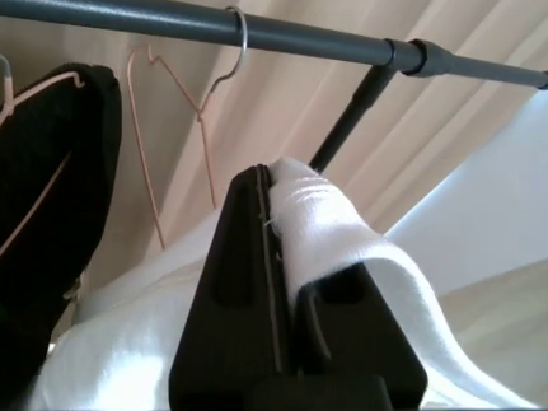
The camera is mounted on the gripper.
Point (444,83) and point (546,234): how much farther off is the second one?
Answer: 34.5 cm
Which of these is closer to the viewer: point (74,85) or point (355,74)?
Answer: point (74,85)
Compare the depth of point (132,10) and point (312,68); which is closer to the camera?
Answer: point (132,10)
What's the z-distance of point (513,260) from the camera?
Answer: 126.1 cm
